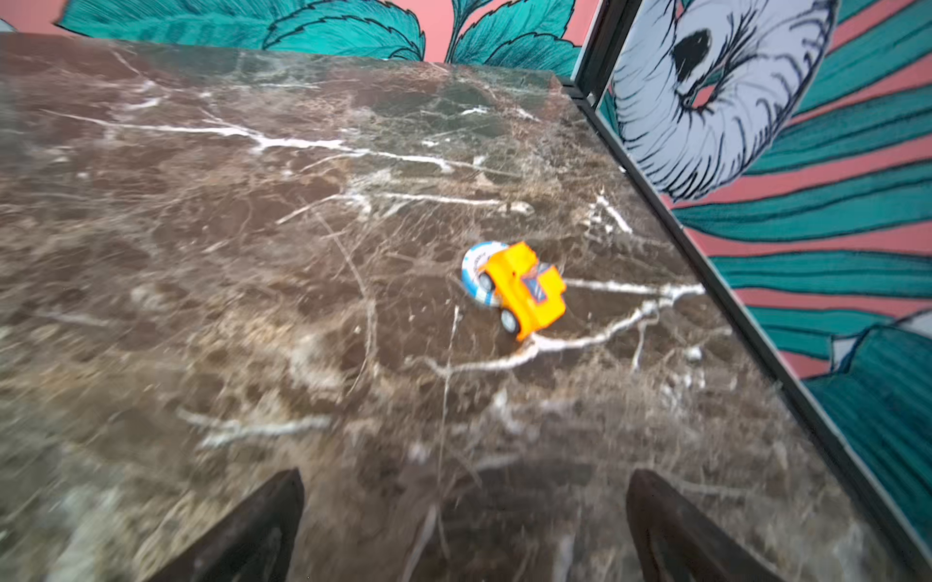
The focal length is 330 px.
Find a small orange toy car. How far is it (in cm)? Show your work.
Location: (529, 285)
Edge pixels: (503, 250), (546, 326)
Apparent size = √((546 − 503)² + (326 − 250)²) = 87 px
Actual size ≈ 4.2 cm
Depth = focal length × actual size ÷ apparent size = 330 × 4.2 ÷ 87 = 15.9 cm
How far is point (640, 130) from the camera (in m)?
0.366
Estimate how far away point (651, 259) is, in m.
0.223
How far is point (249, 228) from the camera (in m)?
0.192
